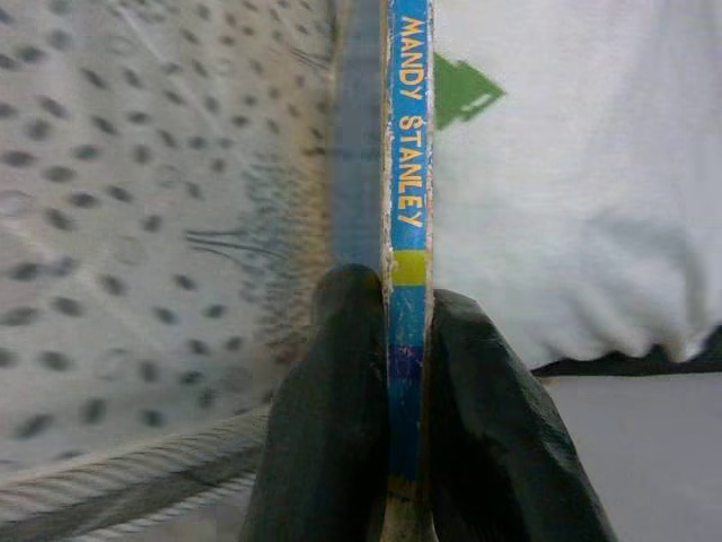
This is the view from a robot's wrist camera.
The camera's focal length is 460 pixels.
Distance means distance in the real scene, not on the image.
the spot at column 653, row 185 to the spot at column 428, row 178 straight line - 18.8 centimetres
closest between the spot at column 604, row 67 and the spot at column 428, row 178 - The spot at column 428, row 178
distance from camera to the spot at column 589, row 147 - 20.8 centimetres
the spot at column 680, row 316 camera depth - 24.7 centimetres
the spot at column 661, row 246 z distance from camera - 22.1 centimetres
